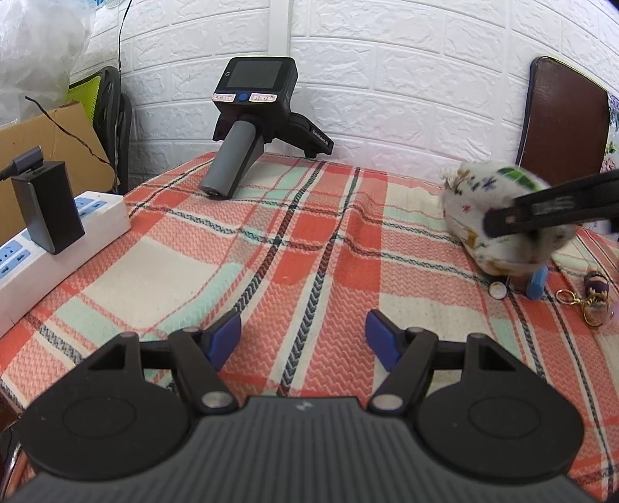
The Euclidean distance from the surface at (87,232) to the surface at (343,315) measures 7.6 in.
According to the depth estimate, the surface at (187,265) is 7.5 in from the camera.
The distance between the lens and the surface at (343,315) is 6.2 in.
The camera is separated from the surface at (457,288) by 7.0 in.
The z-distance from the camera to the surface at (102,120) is 14.7 in.
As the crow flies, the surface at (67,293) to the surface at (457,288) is 10.6 in.
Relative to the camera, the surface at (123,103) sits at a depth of 15.6 in.
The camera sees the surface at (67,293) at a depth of 5.8 in.
